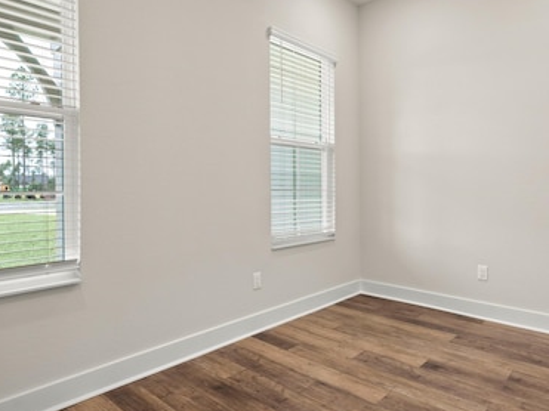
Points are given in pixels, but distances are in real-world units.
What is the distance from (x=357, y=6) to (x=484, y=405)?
11.7 ft

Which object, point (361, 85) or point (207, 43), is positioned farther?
point (361, 85)

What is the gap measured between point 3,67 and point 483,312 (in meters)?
3.61

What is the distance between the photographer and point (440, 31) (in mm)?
3373

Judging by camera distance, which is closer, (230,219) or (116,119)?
(116,119)

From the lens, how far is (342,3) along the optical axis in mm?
3744

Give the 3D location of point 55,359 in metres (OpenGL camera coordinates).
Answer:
(-1.07, -0.75, -2.06)

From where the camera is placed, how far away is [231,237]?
2844 mm

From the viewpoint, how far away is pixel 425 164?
355 centimetres

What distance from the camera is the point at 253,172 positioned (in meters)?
2.98

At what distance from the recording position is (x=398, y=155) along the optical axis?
3.73 m

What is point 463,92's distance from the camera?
3269 mm

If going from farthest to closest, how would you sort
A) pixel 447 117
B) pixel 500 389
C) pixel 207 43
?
pixel 447 117
pixel 207 43
pixel 500 389

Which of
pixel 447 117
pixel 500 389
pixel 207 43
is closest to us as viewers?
pixel 500 389

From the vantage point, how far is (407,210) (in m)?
3.70

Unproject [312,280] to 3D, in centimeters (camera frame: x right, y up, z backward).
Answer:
(34, -64, -353)

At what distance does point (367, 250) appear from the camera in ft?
13.2

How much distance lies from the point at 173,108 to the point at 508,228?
267cm

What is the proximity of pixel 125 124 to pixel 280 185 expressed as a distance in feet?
4.46

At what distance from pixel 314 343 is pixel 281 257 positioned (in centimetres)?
71

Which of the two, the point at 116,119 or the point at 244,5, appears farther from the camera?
the point at 244,5

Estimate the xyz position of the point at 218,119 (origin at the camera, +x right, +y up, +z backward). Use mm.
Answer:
(-379, 600, -2717)

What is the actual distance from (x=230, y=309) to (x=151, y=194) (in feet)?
3.32
